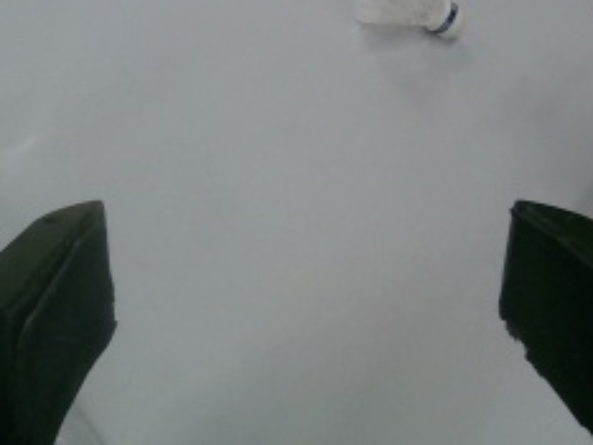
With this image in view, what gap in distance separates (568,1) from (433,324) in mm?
337

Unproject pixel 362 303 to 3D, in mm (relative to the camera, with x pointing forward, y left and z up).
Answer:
(344, -40, -50)

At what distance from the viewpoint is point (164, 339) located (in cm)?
29.9

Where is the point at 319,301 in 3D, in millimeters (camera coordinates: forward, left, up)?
(335, -13, -47)

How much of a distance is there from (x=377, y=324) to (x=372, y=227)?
0.062 metres

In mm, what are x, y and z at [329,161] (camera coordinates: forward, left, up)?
(370, -21, 41)

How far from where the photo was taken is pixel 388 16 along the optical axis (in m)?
0.426

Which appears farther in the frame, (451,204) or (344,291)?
(451,204)

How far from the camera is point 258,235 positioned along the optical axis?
337 millimetres

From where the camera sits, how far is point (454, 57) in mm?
437

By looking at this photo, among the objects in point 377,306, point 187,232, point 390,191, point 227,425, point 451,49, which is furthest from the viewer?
point 451,49

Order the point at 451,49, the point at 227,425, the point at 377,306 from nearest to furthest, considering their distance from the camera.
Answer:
the point at 227,425 < the point at 377,306 < the point at 451,49

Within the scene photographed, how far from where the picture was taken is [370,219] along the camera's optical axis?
0.365 m

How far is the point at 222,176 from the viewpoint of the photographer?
0.342 meters

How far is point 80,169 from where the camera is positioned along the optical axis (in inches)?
12.39

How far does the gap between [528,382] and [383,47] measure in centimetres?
25.4

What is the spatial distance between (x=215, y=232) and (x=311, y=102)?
0.392 ft

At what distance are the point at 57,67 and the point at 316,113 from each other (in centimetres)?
17.2

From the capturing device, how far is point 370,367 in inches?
13.08

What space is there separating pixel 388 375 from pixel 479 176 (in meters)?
0.161

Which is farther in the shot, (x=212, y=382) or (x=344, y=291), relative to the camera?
(x=344, y=291)

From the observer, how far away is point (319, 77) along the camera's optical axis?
39.2cm

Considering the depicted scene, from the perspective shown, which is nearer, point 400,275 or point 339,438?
point 339,438
